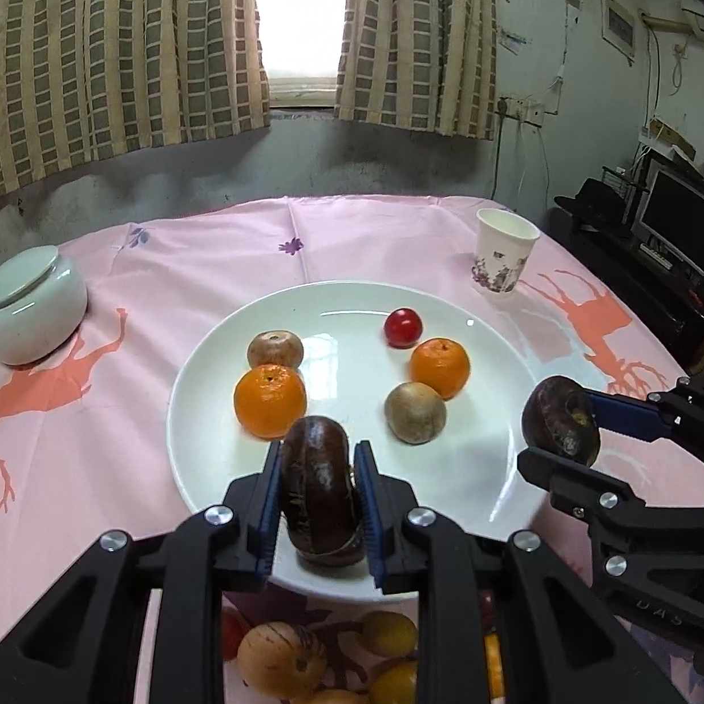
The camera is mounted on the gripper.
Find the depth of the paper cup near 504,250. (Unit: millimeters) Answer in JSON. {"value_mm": 302}
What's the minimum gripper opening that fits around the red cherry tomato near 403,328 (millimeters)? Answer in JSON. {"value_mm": 32}
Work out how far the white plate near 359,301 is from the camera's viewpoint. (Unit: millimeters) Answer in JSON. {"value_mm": 303}
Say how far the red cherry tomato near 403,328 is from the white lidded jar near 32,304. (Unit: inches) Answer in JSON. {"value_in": 13.3}
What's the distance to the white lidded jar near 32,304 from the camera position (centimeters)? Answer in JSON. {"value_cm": 24.5}
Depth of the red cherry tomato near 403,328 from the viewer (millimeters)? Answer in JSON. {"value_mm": 273}
